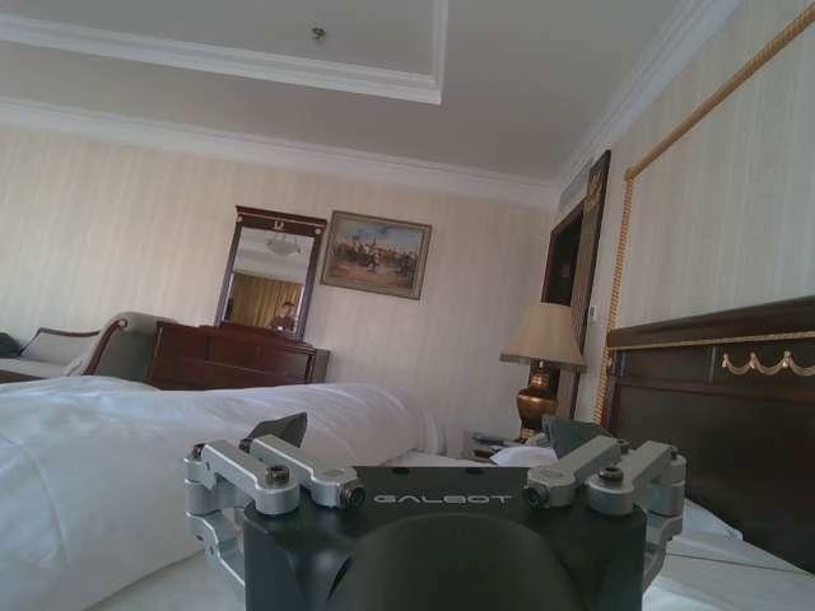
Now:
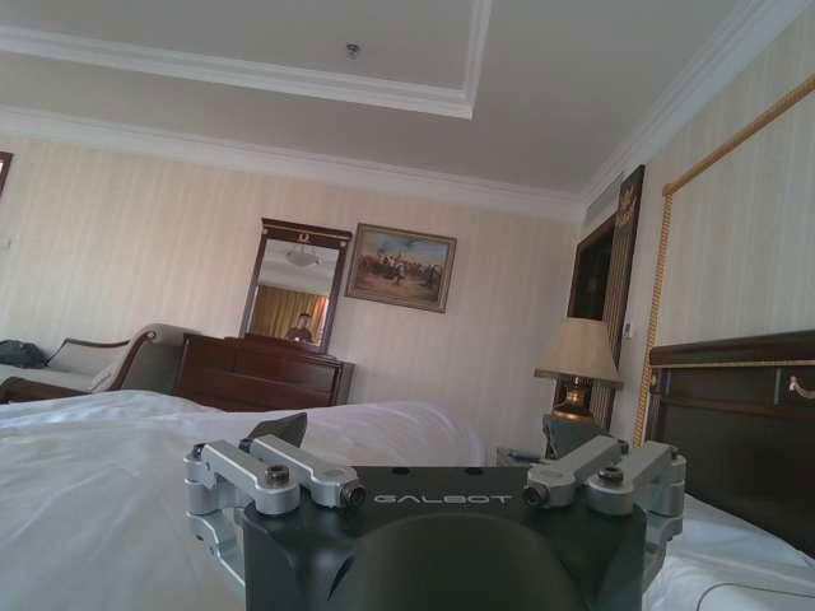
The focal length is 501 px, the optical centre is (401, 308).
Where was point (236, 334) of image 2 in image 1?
[211, 322]
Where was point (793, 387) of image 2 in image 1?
[726, 364]
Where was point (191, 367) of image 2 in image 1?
[164, 355]
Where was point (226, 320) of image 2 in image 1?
[201, 308]
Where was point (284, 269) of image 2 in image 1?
[265, 258]
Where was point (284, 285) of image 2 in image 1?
[262, 274]
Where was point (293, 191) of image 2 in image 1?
[268, 179]
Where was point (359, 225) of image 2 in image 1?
[334, 213]
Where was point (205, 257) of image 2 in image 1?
[180, 246]
